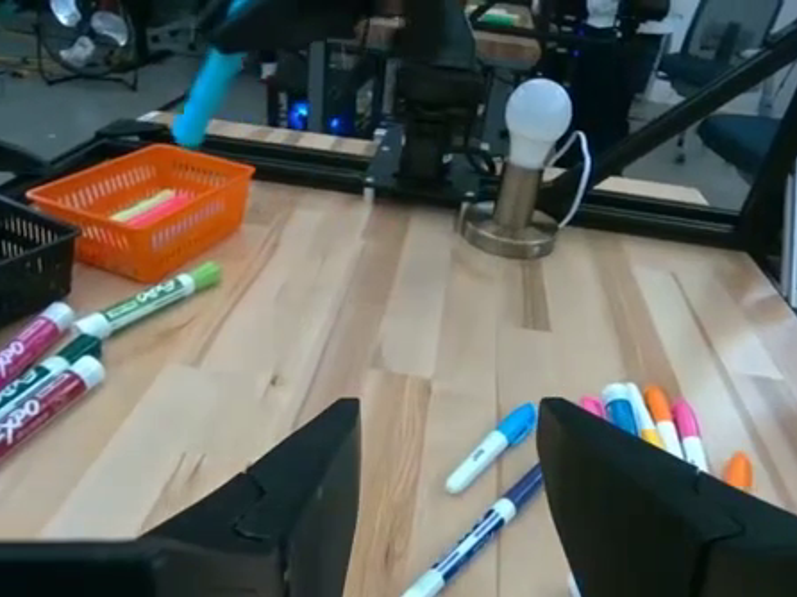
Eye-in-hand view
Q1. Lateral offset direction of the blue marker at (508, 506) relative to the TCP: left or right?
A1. right

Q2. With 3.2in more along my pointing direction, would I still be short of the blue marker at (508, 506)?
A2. yes

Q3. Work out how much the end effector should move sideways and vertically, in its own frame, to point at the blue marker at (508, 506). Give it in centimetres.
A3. right by 4.5cm; down by 13.6cm

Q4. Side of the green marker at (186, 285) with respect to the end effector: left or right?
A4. left

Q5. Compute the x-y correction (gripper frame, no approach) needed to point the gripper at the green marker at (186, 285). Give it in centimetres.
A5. left by 17.5cm; down by 6.5cm

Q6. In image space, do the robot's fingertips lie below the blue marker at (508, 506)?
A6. no

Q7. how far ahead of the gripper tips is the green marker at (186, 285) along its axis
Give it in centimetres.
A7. 32.7cm

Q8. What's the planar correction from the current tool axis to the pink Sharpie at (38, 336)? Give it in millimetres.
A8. left by 245mm; down by 77mm

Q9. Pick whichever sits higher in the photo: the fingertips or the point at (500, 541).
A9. the fingertips

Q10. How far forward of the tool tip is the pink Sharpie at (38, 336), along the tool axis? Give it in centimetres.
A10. 24.8cm

